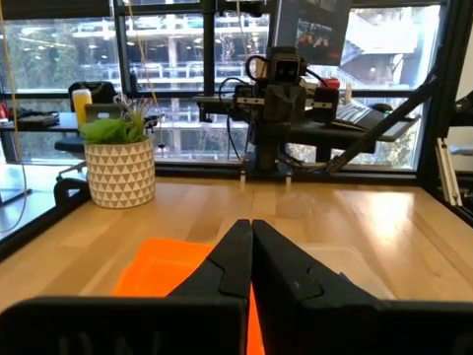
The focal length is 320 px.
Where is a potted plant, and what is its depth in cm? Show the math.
Position in the image: (117, 146)
Opposite edges: (114, 119), (122, 207)
Apparent size = √((122 - 114)² + (207 - 119)²) = 88 px
Real size ≈ 17.1 cm
Distance from the camera = focal length × real size / apparent size = 320 × 17.1 / 88 = 62.2 cm
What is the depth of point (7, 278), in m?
0.415
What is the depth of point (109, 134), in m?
0.603
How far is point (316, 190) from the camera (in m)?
0.712
